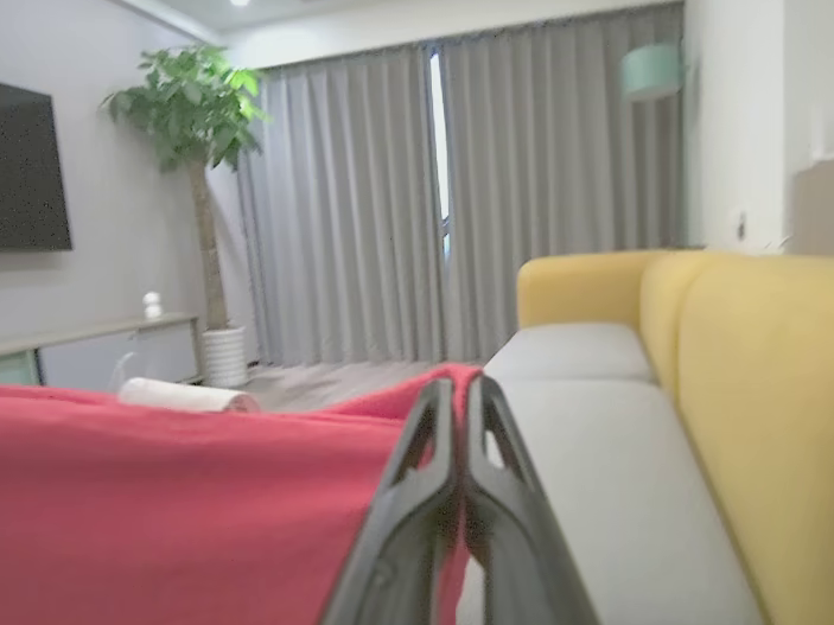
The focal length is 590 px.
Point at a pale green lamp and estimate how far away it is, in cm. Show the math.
Location: (653, 63)
Endpoints: (622, 78), (681, 68)
Apparent span = √((681 - 622)² + (78 - 68)²) = 60 px
True span ≈ 27.5 cm
Depth = focal length · true span / apparent span = 590 · 27.5 / 60 = 270.4 cm
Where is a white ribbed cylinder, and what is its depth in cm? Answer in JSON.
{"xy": [225, 357], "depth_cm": 340.8}
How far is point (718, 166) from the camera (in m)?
2.466
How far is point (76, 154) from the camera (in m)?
2.796
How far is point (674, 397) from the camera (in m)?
1.555
